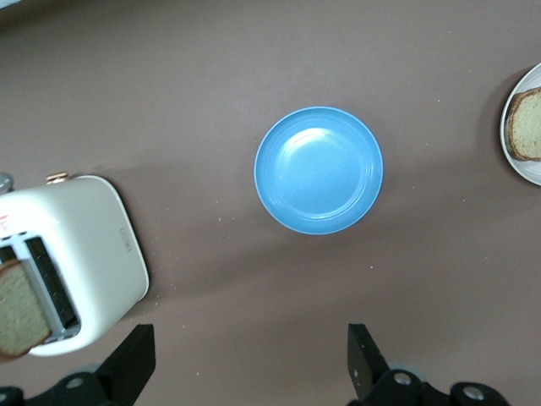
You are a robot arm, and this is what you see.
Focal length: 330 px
For the gripper to line up with the toaster at column 66, row 227, what vertical move in the tool frame is needed, in inches?
=> 0.5 inches up.
If I'm the end effector, what's the offset to the blue plate at column 318, row 168 from my fingertips, in inches?
=> 3.2 inches to the right, 3.6 inches up, 14.6 inches forward.
Is the toaster at column 66, row 227 further left than the gripper is?
=> Yep.
